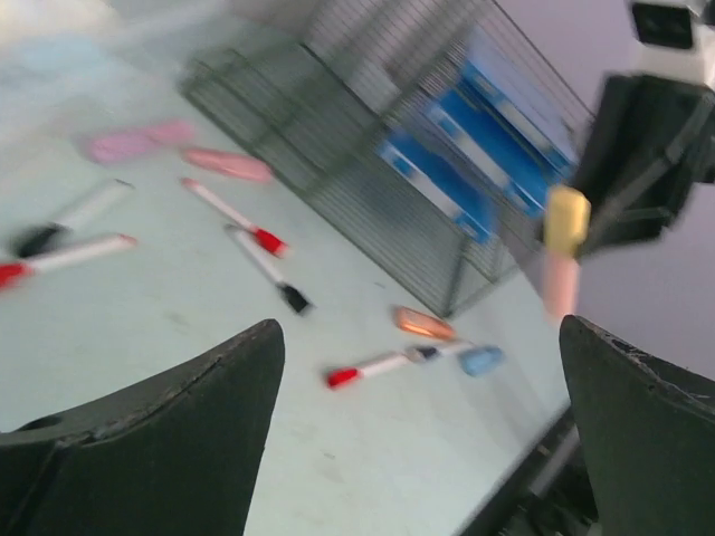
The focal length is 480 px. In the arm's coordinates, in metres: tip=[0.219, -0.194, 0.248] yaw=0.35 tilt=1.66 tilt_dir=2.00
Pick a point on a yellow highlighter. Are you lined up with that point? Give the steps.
Yellow highlighter: pixel (569, 206)
Going straight down, the gripper lands at: (150, 534)
Error right in the image ~ 0.101 m
Error up in the image ~ 0.136 m
Image right, in the arm's axes = (cos(yaw), sin(yaw)) = (cos(0.35), sin(0.35)) = (0.939, 0.343)
Image up, in the arm's axes = (-sin(yaw), cos(yaw)) = (-0.343, 0.939)
Move = error right * image right + error up * image up = 0.101 * (0.939, 0.343) + 0.136 * (-0.343, 0.939) = (0.048, 0.162) m
Goal = tip + move = (0.219, -0.194) + (0.048, 0.162) = (0.267, -0.032) m
Length of the move = sqrt(0.048**2 + 0.162**2) = 0.169 m
Lined up (within 0.02 m)? 0.169 >= 0.02, so no
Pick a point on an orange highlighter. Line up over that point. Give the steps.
Orange highlighter: pixel (413, 321)
Going straight down, the gripper lands at: (150, 534)
Error right in the image ~ 0.184 m
Error up in the image ~ 0.256 m
Image right, in the arm's axes = (cos(yaw), sin(yaw)) = (cos(0.35), sin(0.35)) = (0.939, 0.343)
Image up, in the arm's axes = (-sin(yaw), cos(yaw)) = (-0.343, 0.939)
Move = error right * image right + error up * image up = 0.184 * (0.939, 0.343) + 0.256 * (-0.343, 0.939) = (0.085, 0.303) m
Goal = tip + move = (0.219, -0.194) + (0.085, 0.303) = (0.304, 0.109) m
Length of the move = sqrt(0.085**2 + 0.303**2) = 0.315 m
Lined up already (within 0.02 m)? 0.315 >= 0.02, so no
